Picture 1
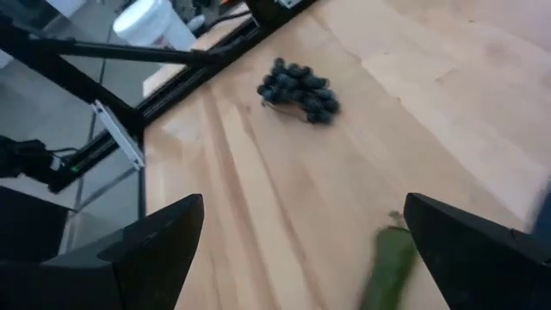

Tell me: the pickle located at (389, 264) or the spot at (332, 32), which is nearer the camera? pickle located at (389, 264)
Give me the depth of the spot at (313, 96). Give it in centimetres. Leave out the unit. 37.6
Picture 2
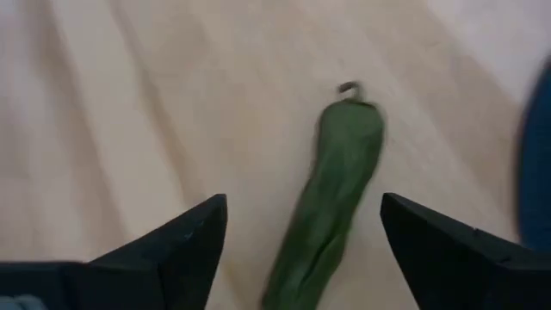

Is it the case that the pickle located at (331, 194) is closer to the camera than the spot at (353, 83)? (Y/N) Y.
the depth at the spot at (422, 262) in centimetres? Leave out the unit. 8.1
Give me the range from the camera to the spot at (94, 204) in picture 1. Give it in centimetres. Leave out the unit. 211.1
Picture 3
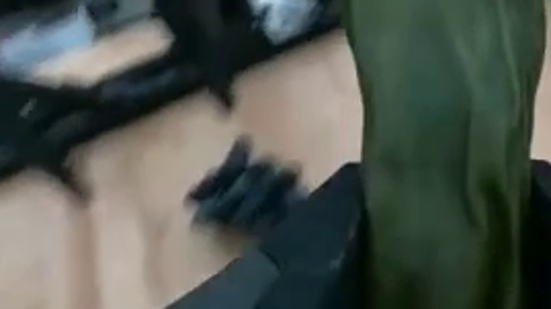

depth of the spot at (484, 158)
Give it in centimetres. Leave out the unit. 9.0
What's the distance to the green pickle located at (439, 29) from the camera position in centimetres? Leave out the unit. 9.2
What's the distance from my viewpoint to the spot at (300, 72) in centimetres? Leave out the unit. 63.9
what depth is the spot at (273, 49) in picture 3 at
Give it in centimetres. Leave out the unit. 66.3
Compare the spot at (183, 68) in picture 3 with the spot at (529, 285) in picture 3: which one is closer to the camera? spot at (529, 285) in picture 3
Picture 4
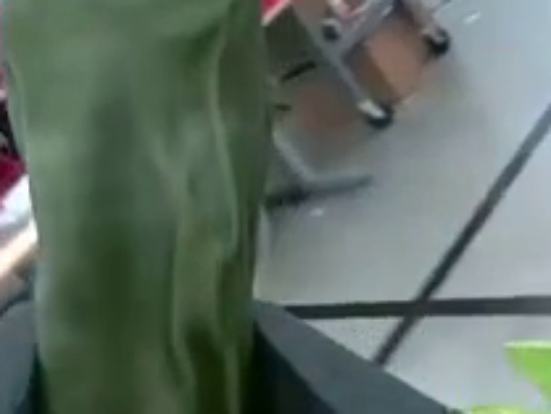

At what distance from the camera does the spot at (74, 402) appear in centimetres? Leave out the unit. 8.7
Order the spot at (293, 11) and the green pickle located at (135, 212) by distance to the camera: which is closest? green pickle located at (135, 212)
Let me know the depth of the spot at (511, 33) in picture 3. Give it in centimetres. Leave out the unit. 9.2
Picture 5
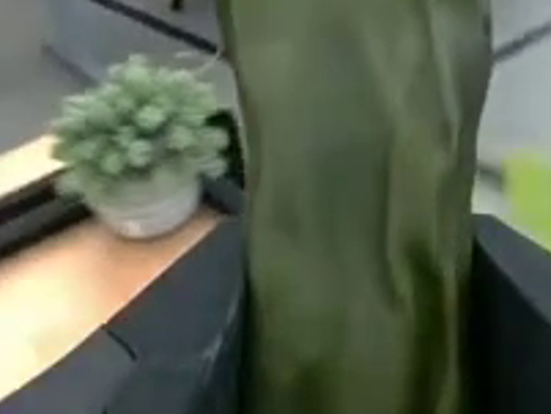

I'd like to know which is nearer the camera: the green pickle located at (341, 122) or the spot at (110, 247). green pickle located at (341, 122)
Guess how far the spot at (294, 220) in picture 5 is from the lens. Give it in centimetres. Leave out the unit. 9.1
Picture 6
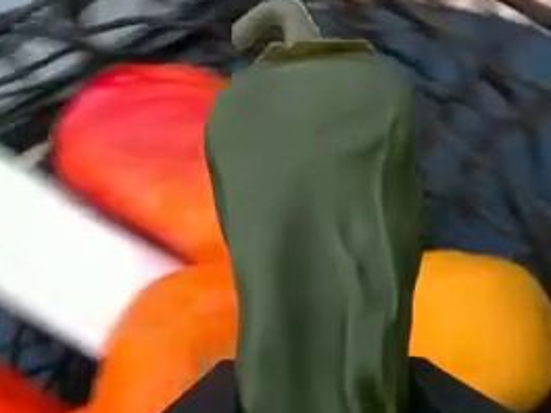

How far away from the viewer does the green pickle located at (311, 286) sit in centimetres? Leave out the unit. 9.2
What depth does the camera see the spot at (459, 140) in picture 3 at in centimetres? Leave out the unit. 9.0
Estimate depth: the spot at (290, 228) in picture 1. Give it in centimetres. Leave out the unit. 32.9
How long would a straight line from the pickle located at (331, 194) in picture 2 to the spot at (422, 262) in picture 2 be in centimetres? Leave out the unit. 5.2
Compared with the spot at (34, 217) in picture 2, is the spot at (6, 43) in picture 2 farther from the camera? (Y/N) Y.
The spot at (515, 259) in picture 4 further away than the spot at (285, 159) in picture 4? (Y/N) N.
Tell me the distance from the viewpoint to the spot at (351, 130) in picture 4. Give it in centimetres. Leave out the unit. 393.5
